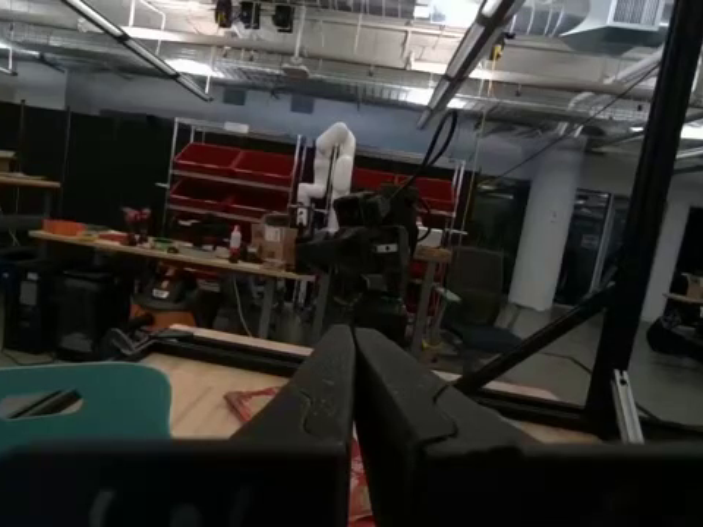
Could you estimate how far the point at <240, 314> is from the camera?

about 3.14 m

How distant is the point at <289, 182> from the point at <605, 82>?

about 2.67 m

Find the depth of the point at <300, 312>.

about 3.33 m

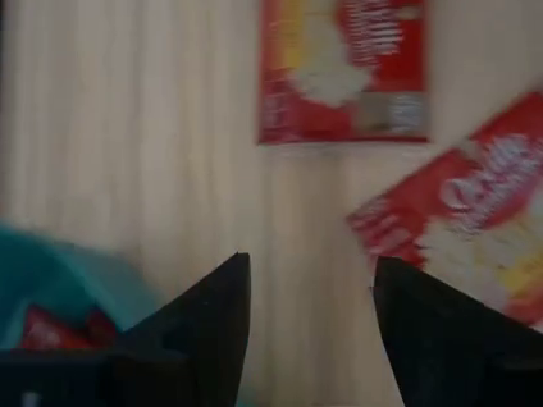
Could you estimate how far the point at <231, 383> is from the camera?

about 0.08 m

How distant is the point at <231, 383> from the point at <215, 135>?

about 0.22 m

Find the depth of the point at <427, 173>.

about 0.24 m

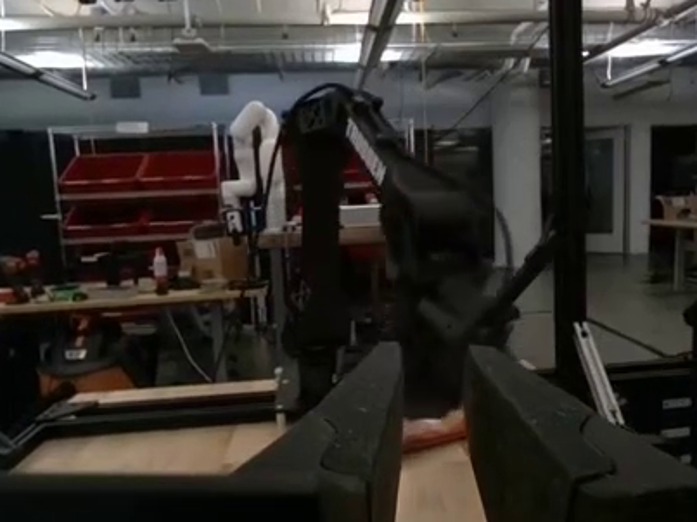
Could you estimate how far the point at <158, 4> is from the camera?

about 4.29 m

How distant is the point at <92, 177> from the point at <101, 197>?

about 0.14 m

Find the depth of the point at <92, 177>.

about 3.63 m

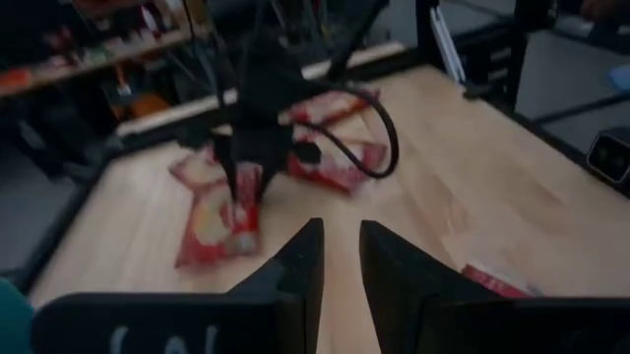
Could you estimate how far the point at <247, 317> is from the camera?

about 0.03 m

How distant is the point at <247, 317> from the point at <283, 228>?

about 0.37 m

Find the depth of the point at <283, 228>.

about 0.40 m

